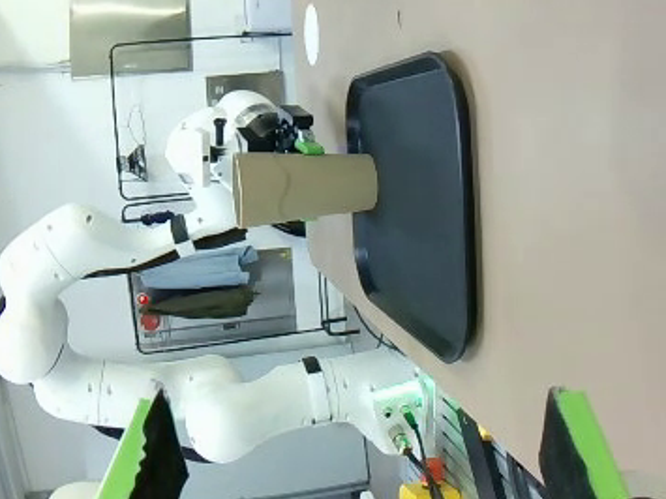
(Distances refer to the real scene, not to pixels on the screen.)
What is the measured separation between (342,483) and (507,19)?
4.68 m

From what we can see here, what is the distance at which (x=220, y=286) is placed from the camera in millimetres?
4310

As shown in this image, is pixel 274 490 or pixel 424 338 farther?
pixel 274 490

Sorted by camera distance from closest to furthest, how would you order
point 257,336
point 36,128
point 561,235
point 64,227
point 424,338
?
point 561,235
point 424,338
point 64,227
point 36,128
point 257,336

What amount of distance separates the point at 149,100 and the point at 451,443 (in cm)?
370.7

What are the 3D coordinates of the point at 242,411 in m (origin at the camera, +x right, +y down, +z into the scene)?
(-0.138, 0.249, 1.019)

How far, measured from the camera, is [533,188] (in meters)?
0.43

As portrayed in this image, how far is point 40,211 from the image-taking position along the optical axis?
4158mm

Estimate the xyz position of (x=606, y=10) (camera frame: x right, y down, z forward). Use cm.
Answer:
(14.5, -12.6, 32.5)

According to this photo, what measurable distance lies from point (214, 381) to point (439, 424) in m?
0.36

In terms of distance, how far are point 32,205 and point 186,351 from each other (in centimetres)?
140.6

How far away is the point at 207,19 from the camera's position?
4.26 m

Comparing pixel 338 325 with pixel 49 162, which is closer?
pixel 49 162

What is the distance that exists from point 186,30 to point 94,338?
2112mm

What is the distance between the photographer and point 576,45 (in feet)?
1.18

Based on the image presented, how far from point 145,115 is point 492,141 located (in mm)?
4051

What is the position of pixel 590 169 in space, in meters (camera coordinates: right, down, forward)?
(0.145, -0.044, 0.365)

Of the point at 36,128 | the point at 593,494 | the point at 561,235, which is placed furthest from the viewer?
the point at 36,128

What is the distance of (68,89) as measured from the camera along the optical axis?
4.13 m

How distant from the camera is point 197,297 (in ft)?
14.05

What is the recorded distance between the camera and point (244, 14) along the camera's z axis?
429.1 cm

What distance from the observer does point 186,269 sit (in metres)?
4.30

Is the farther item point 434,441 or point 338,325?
point 338,325
